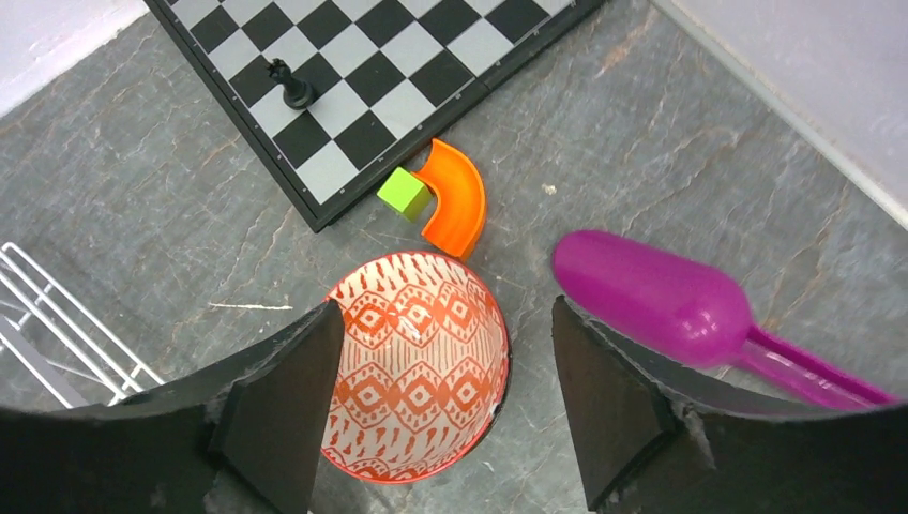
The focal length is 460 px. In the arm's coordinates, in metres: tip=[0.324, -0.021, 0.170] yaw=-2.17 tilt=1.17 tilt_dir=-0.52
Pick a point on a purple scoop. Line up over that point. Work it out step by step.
Purple scoop: at (663, 297)
Where the gripper would land: (479, 337)
Error right in the picture: about 0.098 m
Error up in the picture: about 0.025 m
Picture right, in the arm's axes = (cos(yaw), sin(yaw)) = (cos(-2.17), sin(-2.17)) = (-0.564, -0.826)
Picture up, in the arm's axes = (-sin(yaw), cos(yaw)) = (0.826, -0.564)
Move = error right * picture right + error up * picture up = 0.098 * (-0.564, -0.826) + 0.025 * (0.826, -0.564) = (-0.035, -0.095) m
New position = tip + move = (0.324, -0.021) + (-0.035, -0.095) = (0.289, -0.116) m
Length of the move = sqrt((-0.035)^2 + (-0.095)^2) = 0.101 m
Lined up to begin with (within 0.02 m)? 0.101 >= 0.02, so no
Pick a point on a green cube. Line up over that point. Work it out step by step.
Green cube: at (405, 193)
Where the gripper would land: (479, 337)
Error right in the picture: about -0.056 m
Error up in the picture: about 0.103 m
Picture right, in the arm's axes = (cos(yaw), sin(yaw)) = (cos(-2.17), sin(-2.17)) = (-0.564, -0.826)
Picture up, in the arm's axes = (-sin(yaw), cos(yaw)) = (0.826, -0.564)
Move = error right * picture right + error up * picture up = -0.056 * (-0.564, -0.826) + 0.103 * (0.826, -0.564) = (0.117, -0.012) m
New position = tip + move = (0.324, -0.021) + (0.117, -0.012) = (0.441, -0.033) m
Length of the move = sqrt(0.117^2 + (-0.012)^2) = 0.118 m
Lined up to begin with (within 0.02 m)? 0.118 >= 0.02, so no
